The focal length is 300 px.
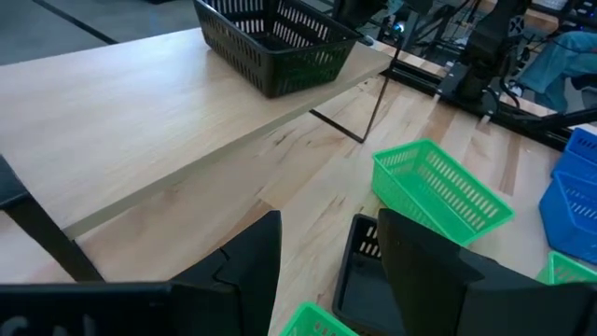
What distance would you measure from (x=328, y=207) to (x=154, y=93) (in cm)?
24.2

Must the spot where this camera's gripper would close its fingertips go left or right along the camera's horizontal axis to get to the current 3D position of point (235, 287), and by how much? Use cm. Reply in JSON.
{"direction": "left", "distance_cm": 2.3}

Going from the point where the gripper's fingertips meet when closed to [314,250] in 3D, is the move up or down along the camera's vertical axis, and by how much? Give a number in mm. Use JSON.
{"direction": "down", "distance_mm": 72}

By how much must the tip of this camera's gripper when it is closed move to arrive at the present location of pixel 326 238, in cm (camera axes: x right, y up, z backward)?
(2.0, -6.2, -25.2)

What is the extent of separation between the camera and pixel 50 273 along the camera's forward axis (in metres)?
0.284

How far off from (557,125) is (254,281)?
731 millimetres

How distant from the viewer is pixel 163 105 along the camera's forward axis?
252mm

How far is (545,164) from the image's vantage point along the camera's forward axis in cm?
54.9

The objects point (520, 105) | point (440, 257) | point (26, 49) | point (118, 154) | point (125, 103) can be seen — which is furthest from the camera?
point (26, 49)

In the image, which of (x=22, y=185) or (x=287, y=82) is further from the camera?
(x=287, y=82)

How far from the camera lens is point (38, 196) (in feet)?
0.564

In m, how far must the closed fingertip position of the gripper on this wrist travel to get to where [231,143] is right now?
0.145

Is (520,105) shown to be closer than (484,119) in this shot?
No

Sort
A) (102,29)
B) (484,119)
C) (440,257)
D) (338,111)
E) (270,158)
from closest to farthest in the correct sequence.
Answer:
(440,257) < (270,158) < (338,111) < (484,119) < (102,29)

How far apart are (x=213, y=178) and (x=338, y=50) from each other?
22.5 centimetres

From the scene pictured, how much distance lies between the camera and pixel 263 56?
25.4 cm

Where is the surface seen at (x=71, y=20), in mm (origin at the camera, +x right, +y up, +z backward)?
(-1726, 1132, -2240)

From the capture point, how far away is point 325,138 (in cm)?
49.9

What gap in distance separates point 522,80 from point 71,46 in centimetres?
320.6

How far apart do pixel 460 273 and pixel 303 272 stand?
0.281 meters

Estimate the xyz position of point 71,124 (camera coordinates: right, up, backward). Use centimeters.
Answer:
(-16.8, 3.4, -21.8)

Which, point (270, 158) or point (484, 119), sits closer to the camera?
point (270, 158)

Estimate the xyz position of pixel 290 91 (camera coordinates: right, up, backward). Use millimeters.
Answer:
(-11, 77, -294)

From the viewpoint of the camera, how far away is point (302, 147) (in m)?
0.476

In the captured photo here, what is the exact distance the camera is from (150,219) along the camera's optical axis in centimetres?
34.1

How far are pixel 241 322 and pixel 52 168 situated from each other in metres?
0.194

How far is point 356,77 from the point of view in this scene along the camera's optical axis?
0.344m
